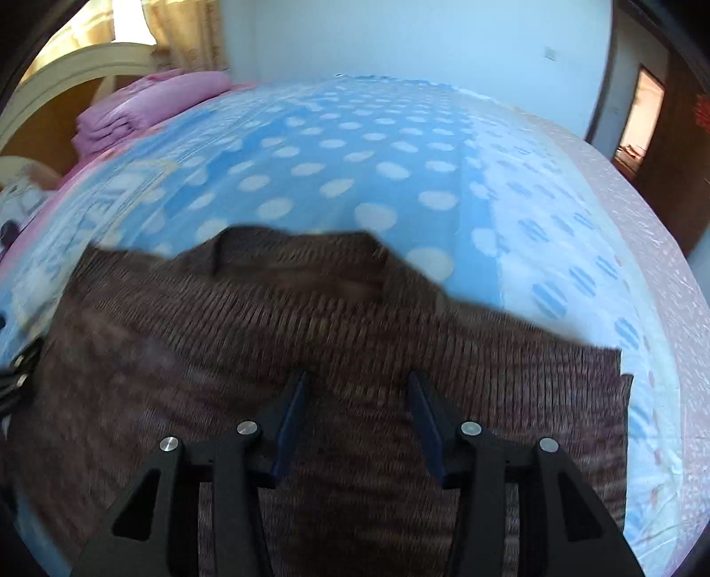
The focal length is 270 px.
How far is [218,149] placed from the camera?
28.6cm

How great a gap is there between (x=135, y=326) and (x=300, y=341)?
0.329 ft

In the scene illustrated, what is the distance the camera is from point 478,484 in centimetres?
4.9

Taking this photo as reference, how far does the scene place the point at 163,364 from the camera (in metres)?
0.105

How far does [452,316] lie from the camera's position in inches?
4.88

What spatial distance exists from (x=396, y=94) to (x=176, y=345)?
0.686m

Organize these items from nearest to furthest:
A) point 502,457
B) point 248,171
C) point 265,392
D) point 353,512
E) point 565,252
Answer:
point 502,457, point 353,512, point 265,392, point 565,252, point 248,171

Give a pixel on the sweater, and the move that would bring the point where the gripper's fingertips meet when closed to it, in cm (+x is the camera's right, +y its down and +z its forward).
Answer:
(266, 337), offset (-4.1, -2.2, -1.5)

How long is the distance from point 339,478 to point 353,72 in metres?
2.059

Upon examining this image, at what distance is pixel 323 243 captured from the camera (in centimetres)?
16.1

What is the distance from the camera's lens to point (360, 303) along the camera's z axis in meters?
0.127

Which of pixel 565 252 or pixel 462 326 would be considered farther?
pixel 565 252

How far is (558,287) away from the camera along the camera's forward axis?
0.152 m

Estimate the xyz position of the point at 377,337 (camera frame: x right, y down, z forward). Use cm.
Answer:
(0.8, 1.4, 11.7)

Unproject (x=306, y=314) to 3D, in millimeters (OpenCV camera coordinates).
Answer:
(-23, 4, 122)

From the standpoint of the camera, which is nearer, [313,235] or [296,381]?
[296,381]

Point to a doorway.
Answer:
(644, 120)

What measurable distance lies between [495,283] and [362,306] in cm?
8.6

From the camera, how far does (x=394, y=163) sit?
0.243 m
